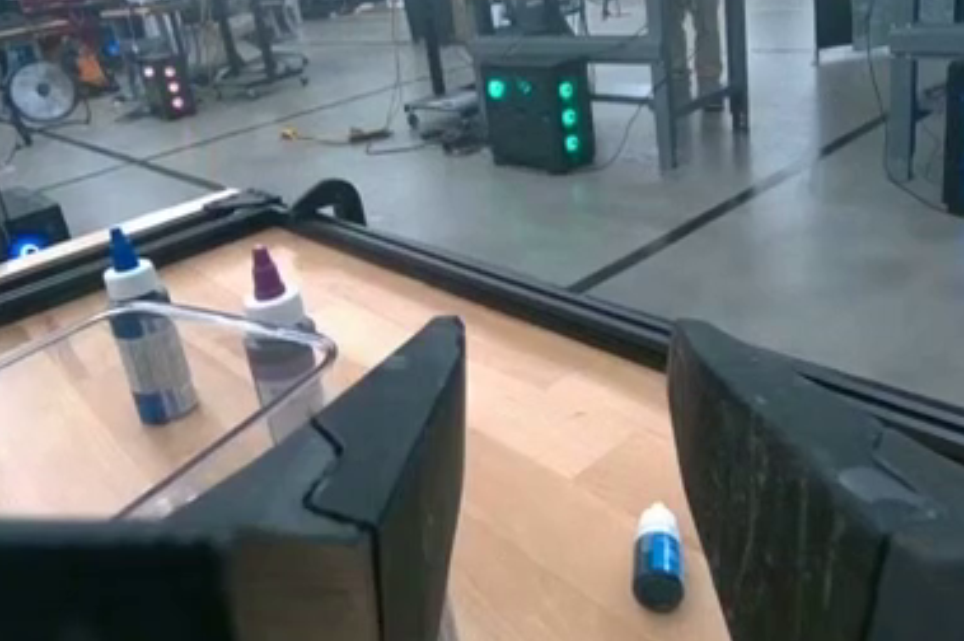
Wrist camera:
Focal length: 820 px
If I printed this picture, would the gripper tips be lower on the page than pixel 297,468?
No.
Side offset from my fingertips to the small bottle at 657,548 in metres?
Right: 0.056 m.
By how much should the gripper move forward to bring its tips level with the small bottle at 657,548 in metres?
Approximately 0.153 m.
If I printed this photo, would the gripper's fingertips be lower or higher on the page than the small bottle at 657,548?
Higher.
